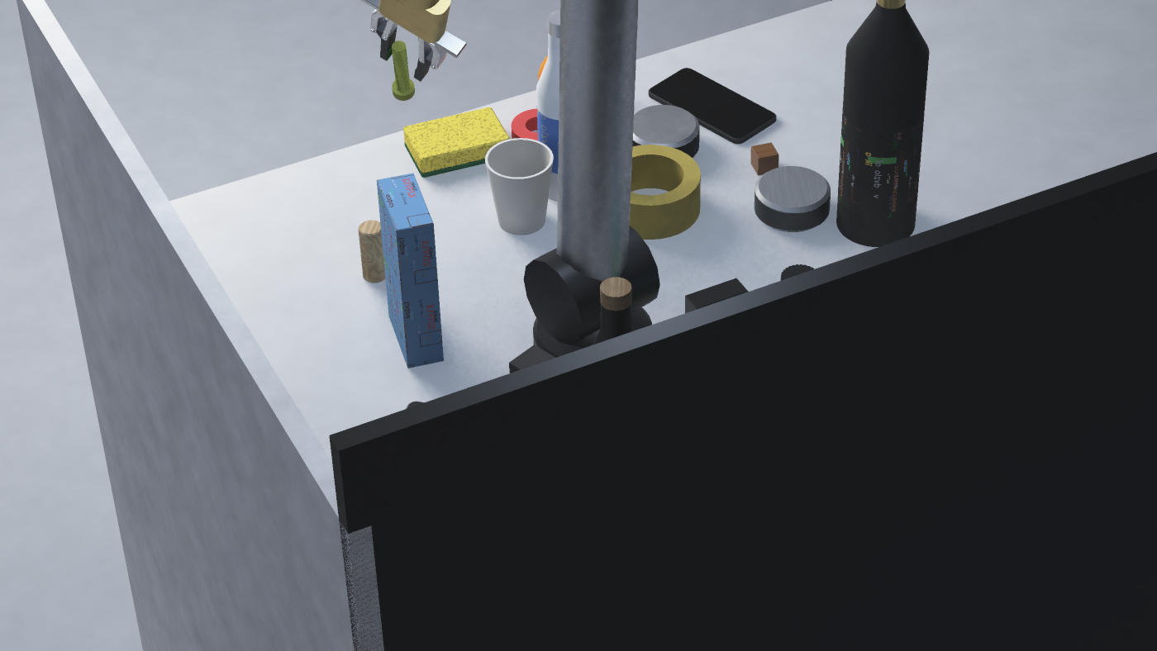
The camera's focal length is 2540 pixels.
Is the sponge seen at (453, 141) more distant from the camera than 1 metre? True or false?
True.

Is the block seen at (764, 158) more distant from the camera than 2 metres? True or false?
True.

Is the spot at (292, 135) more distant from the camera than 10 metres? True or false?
False.

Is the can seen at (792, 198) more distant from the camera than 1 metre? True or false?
True.

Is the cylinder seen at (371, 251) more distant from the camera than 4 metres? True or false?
False.

